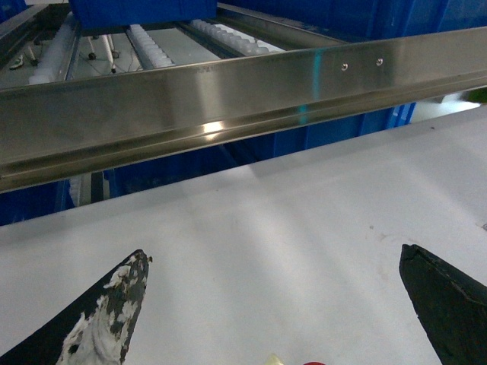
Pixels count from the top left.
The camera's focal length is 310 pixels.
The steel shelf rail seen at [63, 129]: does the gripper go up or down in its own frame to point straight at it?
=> Down.
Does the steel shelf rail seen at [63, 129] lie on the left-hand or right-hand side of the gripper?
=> Left.
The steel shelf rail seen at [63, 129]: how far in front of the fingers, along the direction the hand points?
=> Roughly 206 mm.
